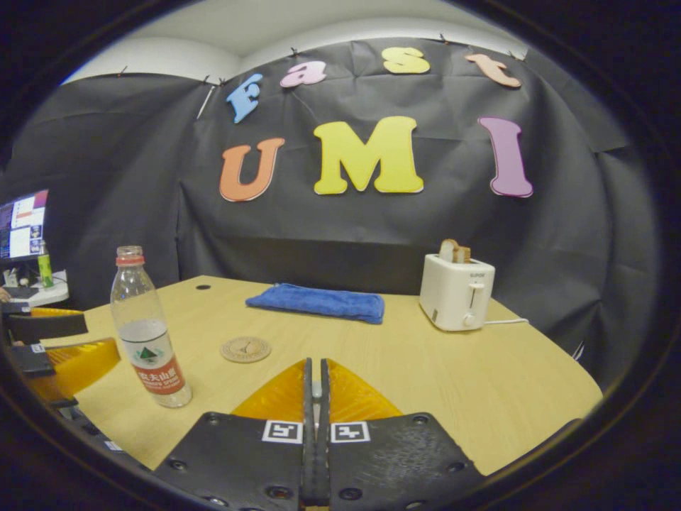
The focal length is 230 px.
Find a round coaster and give the pixel.
=> column 245, row 349
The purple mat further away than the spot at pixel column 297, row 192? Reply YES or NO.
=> Not in frame.
dist the spot at pixel column 351, row 101 to the white toaster near column 455, row 291?
=> 0.759 metres.
Nearer to camera: the folded blue cloth, or the spot at pixel column 391, row 295?
=> The folded blue cloth.
What's the camera's distance to the bottle near column 149, row 333?
=> 0.145 metres.
Tell me the distance from the viewpoint to the spot at pixel column 299, row 108.
=> 0.708 metres.
